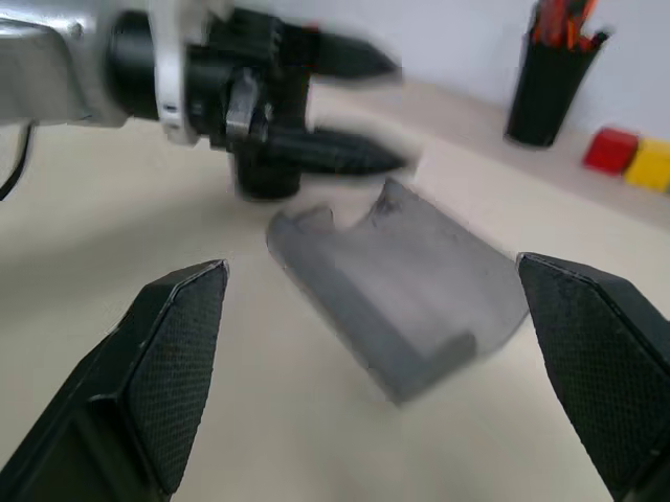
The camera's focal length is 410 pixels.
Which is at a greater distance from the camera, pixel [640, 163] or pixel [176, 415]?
pixel [640, 163]
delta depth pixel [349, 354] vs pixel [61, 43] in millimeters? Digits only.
49
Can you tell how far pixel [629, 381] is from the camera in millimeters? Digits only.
63
